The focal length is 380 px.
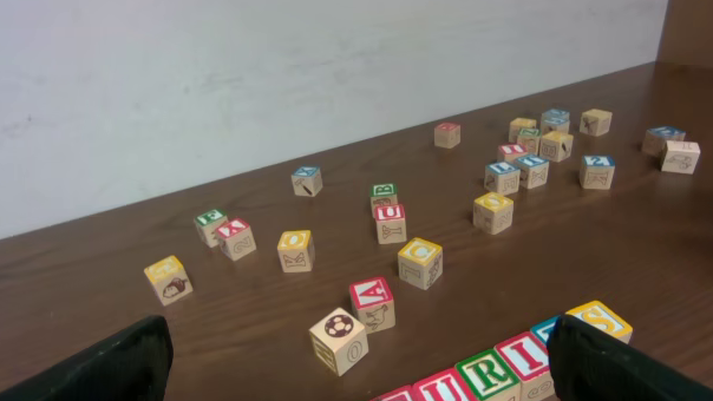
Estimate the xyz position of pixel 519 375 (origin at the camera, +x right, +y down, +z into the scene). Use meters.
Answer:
(0.099, 0.106, 0.230)

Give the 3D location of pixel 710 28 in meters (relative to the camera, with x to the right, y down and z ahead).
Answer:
(0.727, -0.353, 0.786)

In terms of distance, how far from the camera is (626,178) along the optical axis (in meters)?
0.462

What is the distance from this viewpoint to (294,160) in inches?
24.77

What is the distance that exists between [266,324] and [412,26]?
1.700 feet

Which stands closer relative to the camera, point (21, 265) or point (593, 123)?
point (21, 265)

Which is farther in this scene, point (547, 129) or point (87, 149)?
point (547, 129)

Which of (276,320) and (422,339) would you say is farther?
(276,320)

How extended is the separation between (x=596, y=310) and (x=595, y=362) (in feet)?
0.750

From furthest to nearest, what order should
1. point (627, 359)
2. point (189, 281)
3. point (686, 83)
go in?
point (686, 83) → point (189, 281) → point (627, 359)

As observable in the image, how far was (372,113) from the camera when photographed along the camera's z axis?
657mm

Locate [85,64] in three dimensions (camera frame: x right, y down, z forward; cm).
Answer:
(-33.9, -17.0, 47.5)

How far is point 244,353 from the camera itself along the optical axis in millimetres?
306

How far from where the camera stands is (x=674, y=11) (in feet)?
2.731

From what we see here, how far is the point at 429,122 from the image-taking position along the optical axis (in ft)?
2.327

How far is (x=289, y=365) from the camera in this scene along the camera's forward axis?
0.955 feet

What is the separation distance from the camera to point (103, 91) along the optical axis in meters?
0.494

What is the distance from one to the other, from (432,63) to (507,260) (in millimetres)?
422

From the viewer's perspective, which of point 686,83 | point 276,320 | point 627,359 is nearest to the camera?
point 627,359

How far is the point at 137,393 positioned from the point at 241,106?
53.2 centimetres

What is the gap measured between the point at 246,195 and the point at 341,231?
0.597ft

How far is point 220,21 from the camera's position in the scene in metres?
0.515

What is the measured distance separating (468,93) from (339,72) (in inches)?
10.25
